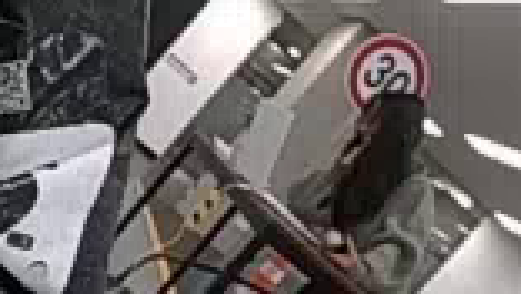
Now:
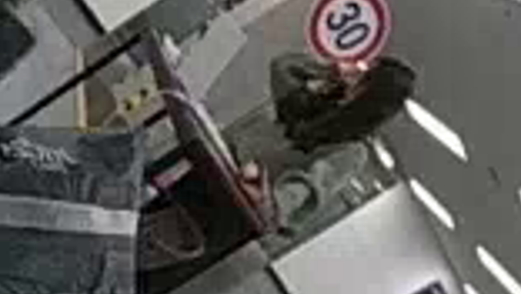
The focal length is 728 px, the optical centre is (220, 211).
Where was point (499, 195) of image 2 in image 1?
out of view
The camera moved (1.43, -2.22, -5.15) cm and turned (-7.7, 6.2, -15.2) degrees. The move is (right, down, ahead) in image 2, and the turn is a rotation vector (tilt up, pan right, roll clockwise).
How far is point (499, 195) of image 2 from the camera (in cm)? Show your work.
Same point in image 1: out of view, so can't triangulate
Depth ≈ 568.2 cm
